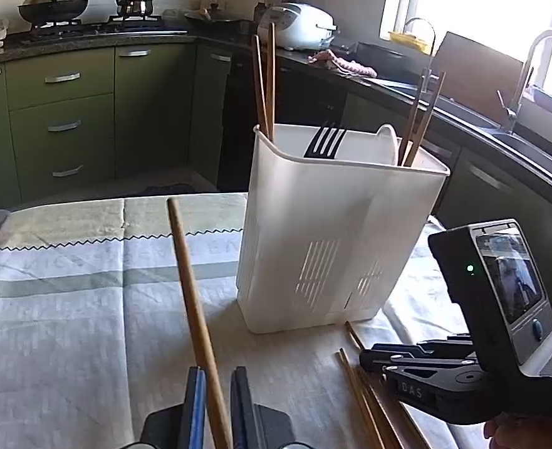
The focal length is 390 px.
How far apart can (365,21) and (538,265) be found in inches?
52.07

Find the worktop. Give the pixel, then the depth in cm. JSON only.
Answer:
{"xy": [69, 315], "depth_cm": 28.4}

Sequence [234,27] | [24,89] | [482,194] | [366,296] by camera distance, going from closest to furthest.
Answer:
[366,296], [482,194], [24,89], [234,27]

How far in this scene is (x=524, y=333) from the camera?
169 millimetres

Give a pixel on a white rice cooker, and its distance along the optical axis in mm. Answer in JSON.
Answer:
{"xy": [302, 24], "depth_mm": 1447}

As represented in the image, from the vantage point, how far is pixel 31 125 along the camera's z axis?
4.383ft

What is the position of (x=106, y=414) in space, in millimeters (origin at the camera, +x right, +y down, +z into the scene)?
(-112, 126, 218)

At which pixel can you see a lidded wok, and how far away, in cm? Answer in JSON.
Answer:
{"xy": [52, 4], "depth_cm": 124.3}

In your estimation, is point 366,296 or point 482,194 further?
point 482,194

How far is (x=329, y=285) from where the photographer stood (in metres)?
0.30

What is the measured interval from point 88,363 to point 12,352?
0.220ft

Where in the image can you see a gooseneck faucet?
[525, 73]

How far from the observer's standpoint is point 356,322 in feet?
1.14

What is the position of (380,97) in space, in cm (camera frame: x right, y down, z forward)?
(30.8, -37.3, 105.8)

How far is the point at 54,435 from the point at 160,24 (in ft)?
6.47

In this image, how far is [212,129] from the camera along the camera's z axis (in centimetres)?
174.7

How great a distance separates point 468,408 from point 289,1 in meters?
2.05

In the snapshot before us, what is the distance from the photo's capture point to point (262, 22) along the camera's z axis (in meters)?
1.53

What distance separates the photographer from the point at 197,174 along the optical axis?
77.88 inches

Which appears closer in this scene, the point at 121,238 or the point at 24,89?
the point at 121,238

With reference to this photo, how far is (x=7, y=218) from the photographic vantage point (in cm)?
38.0
